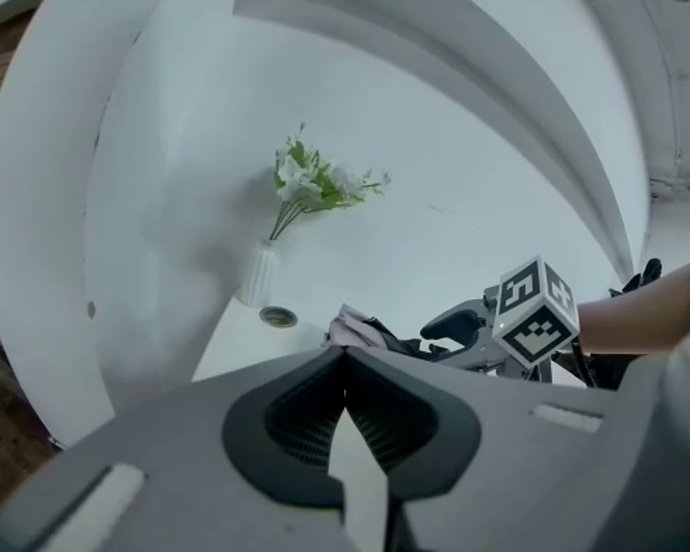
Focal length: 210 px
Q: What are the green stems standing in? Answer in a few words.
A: a white ribbed vase
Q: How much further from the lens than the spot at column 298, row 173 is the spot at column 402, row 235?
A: The depth gap between the spot at column 298, row 173 and the farther spot at column 402, row 235 is 22.8 cm.
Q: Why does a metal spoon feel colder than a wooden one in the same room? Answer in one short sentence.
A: Metal conducts heat away from your hand faster than wood does.
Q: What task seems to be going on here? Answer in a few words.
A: handling fabric with hand-held grippers
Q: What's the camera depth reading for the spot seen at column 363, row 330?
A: From the lens, the spot seen at column 363, row 330 is about 27.3 cm away.
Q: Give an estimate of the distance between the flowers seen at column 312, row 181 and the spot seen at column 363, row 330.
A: Measured point to point, the flowers seen at column 312, row 181 and the spot seen at column 363, row 330 are 20.3 cm apart.
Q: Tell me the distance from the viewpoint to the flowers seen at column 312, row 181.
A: By my estimate, the flowers seen at column 312, row 181 are 25.2 cm from the camera.
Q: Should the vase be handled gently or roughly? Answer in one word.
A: Gently
